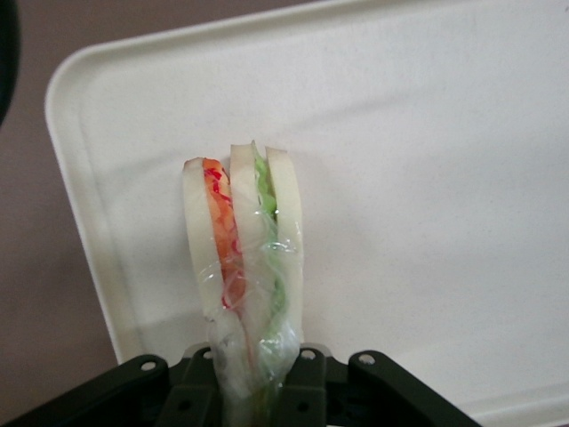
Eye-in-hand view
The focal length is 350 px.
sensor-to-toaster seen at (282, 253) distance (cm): not found
sandwich pixel: (242, 258)
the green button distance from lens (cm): green button not visible
the spot at pixel (395, 277) depth value (cm): 20.8
the spot at pixel (336, 135) depth (cm): 19.4
